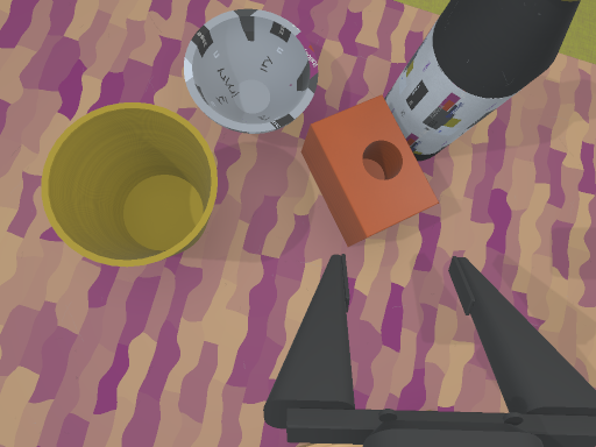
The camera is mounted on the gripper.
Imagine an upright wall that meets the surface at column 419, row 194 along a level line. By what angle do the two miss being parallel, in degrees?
90
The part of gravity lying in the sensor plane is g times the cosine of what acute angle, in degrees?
78
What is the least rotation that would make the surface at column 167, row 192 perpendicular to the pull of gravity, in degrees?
0
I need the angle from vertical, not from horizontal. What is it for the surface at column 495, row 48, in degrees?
24
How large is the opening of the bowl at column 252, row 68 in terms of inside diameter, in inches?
3
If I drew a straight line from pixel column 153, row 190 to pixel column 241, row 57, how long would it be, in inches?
4
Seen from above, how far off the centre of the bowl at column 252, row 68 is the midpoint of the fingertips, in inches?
5
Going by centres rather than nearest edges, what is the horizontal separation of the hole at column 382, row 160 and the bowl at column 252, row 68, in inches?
4
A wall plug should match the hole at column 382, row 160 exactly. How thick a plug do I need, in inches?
1
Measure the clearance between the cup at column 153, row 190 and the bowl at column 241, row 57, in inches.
1
